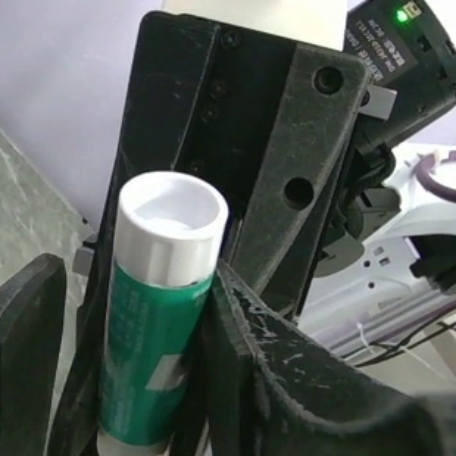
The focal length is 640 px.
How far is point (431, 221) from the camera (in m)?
0.414
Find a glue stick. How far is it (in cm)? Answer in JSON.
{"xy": [174, 209], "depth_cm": 11.3}
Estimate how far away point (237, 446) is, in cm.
8.2
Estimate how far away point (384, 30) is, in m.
0.255
